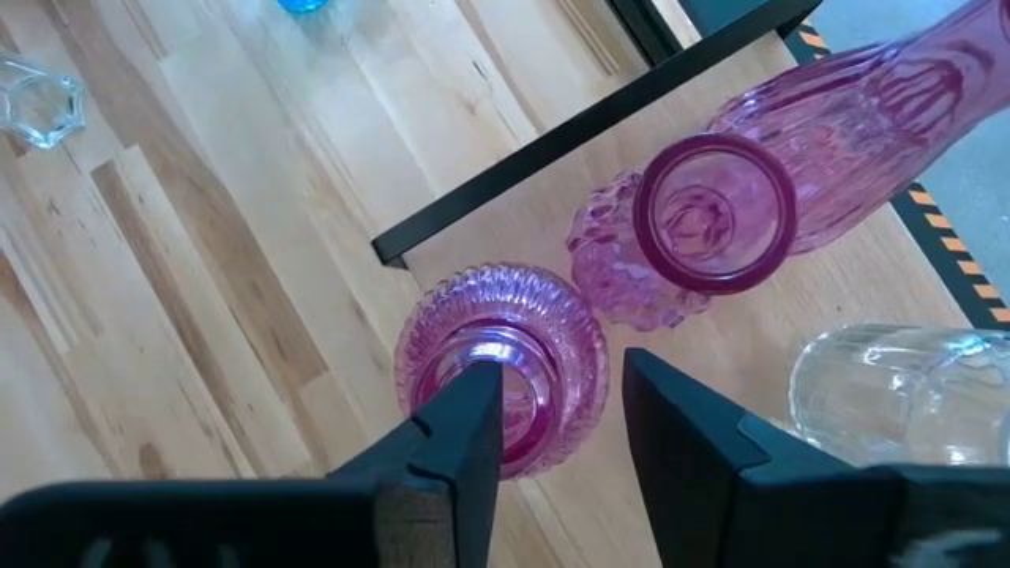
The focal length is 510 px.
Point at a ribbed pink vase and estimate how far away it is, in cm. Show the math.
Position in the image: (860, 115)
Edges: (850, 51), (927, 165)
Apparent size = √((927 - 850)² + (165 - 51)²) = 138 px
Physical size ≈ 3.7 cm
Distance from the camera = focal length × physical size / apparent size = 510 × 3.7 / 138 = 13.7 cm
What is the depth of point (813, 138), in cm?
14.9
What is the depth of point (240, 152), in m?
0.389
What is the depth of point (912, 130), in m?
0.129
